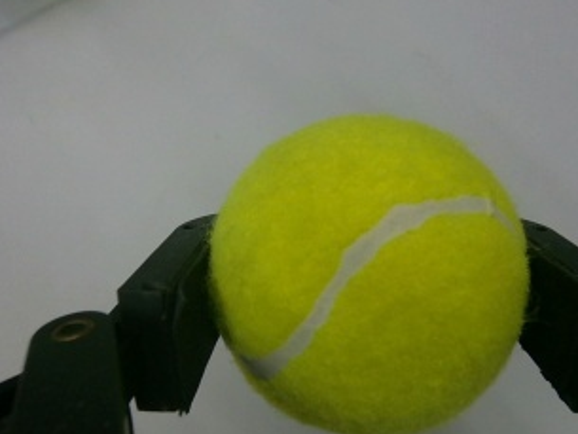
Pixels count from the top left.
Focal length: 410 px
### Depth to the yellow tennis ball at (370, 275), please. I need it in cm. No need to be exact.
Somewhere near 6 cm.

### Could you check which is nearer to the camera, the surface at (135, 317) or the surface at (126, 177)?
Going with the surface at (135, 317).

### Quick one: the surface at (190, 143) nearer the lens than the surface at (319, 279)? (yes/no)
No.

### More than 10 cm between the camera and the surface at (18, 36)? (yes/no)
Yes.

### What depth would a depth sensor at the camera report for the surface at (446, 325)? I need it in cm. No need to be exact.
The depth is 6 cm.

